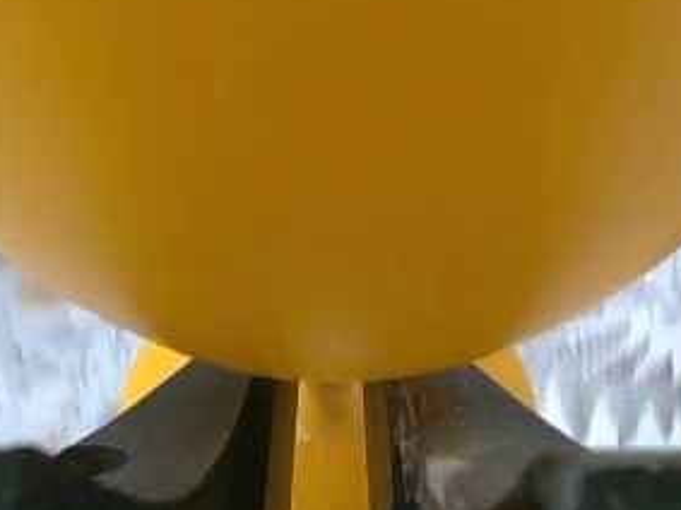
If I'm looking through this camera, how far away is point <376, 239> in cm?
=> 6.6 cm
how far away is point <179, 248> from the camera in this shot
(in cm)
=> 6.8 cm
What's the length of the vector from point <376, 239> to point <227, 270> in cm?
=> 1.2 cm
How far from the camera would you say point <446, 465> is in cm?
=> 7.3 cm
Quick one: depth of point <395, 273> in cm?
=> 6.9 cm
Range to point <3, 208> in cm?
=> 6.9 cm
